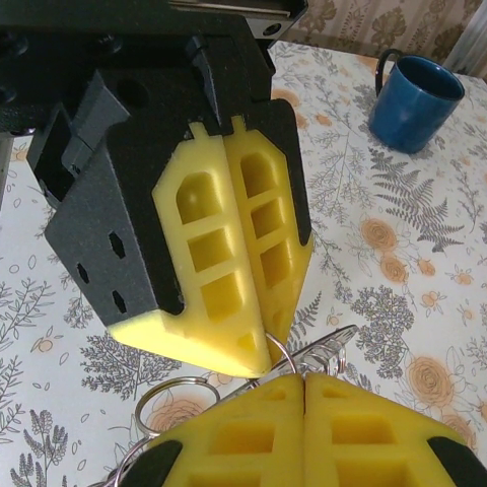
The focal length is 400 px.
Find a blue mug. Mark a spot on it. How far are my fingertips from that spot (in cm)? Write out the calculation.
Where the fingertips would meet: at (303, 394), depth ≈ 9.3 cm
Blue mug: at (422, 91), depth ≈ 42.9 cm
Forward = object depth - fingertip depth = 42.9 - 9.3 = 33.6 cm
Right of the fingertips ≈ 13.4 cm
Down from the fingertips ≈ -20.0 cm
Total distance = √(forward² + right² + down²) = √(33.6² + 13.4² + (-20.0)²) = 41.3 cm
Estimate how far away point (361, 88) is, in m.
0.567
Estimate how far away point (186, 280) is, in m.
0.082
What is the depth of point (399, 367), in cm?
31.7
